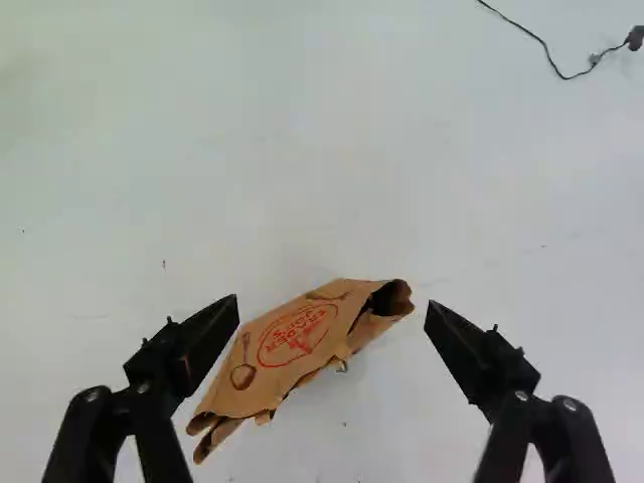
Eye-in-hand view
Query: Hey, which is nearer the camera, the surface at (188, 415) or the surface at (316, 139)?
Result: The surface at (188, 415)
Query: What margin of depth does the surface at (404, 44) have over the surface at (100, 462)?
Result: 77.7 cm
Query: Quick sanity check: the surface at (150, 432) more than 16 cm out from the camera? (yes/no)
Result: No
